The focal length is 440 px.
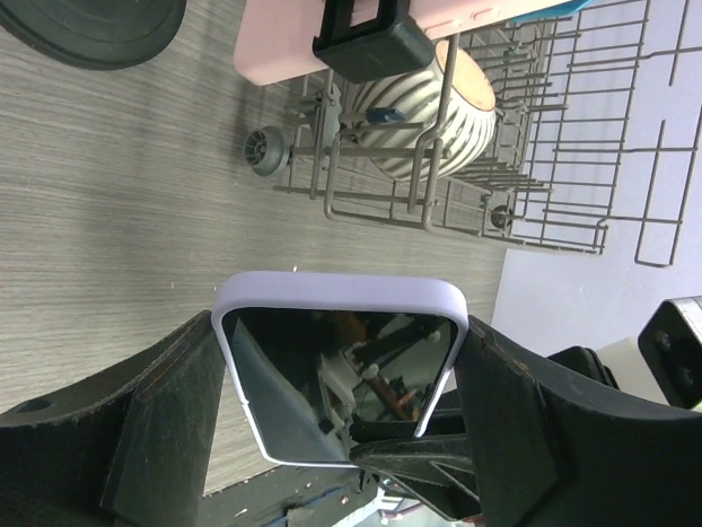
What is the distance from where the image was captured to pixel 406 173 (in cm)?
32.2

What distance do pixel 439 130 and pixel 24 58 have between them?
20.7 cm

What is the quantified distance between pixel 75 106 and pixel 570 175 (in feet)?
2.52

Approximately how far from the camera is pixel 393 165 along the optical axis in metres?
0.32

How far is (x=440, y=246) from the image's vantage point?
591mm

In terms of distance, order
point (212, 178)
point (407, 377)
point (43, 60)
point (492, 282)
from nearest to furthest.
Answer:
point (407, 377)
point (43, 60)
point (212, 178)
point (492, 282)

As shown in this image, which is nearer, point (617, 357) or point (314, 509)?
point (617, 357)

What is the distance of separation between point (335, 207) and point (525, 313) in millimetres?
543

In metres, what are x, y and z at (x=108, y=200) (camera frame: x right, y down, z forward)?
(-0.141, -0.037, 0.257)

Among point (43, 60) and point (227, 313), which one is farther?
point (43, 60)

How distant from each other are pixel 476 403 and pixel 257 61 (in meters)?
0.15

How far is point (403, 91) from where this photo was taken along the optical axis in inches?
11.09

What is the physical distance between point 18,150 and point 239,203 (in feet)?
0.45

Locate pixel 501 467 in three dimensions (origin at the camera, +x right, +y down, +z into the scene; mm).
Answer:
(34, 46, 100)

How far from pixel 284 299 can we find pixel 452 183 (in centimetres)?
49.3

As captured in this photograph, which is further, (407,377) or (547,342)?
(547,342)

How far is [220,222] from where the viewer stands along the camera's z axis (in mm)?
319

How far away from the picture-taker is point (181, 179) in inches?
11.39

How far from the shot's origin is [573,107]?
78.0 cm

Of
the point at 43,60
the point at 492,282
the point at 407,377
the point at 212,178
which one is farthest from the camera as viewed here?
the point at 492,282

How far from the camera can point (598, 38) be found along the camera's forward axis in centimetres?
76.4

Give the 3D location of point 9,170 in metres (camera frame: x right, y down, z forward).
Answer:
(-0.170, -0.046, 0.217)

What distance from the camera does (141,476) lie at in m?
0.08
